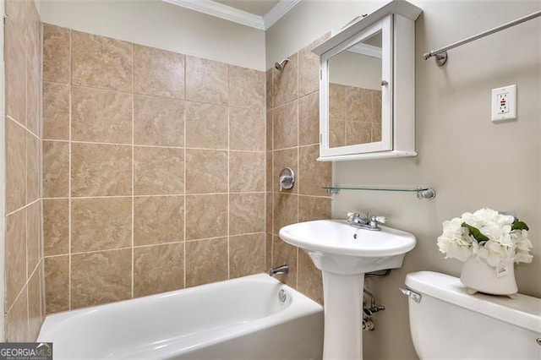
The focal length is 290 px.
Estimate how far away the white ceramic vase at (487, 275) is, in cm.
85.0
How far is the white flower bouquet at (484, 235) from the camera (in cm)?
83.7
